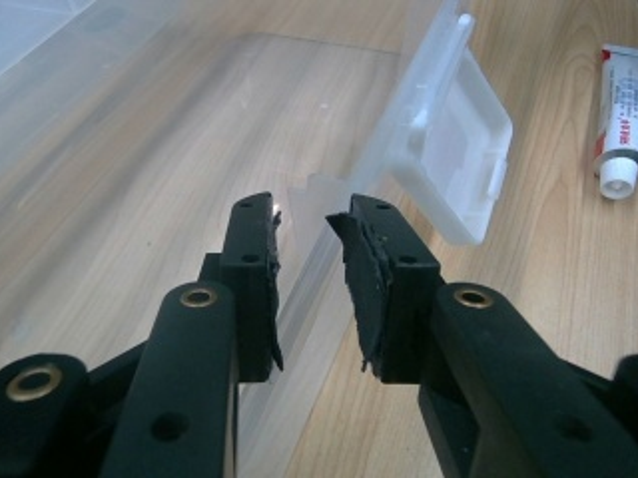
> The surface at [52, 78] or the surface at [457, 343]: which one is farther away from the camera? Return JSON.
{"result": "surface at [52, 78]"}
> The surface at [575, 130] or the surface at [545, 357]: which one is farther away from the camera? Return JSON.
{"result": "surface at [575, 130]"}
> The surface at [112, 190] or the surface at [419, 271]: which one is farther away from the camera? Return JSON.
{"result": "surface at [112, 190]"}
> So how far away from us is the surface at [429, 152] in this picture? Report lengths in cm. Return JSON.
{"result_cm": 14.4}
> how far between the surface at [52, 78] and the surface at [112, 190]
Report lengths in cm. Return JSON.
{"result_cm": 14.8}
> how far between the surface at [429, 152] and the surface at [457, 343]
Report lengths in cm. Return JSON.
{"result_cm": 8.8}
> Let me check the distance from the surface at [575, 130] to the surface at [545, 357]. Report lengths in cm. Return JSON.
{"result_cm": 24.3}
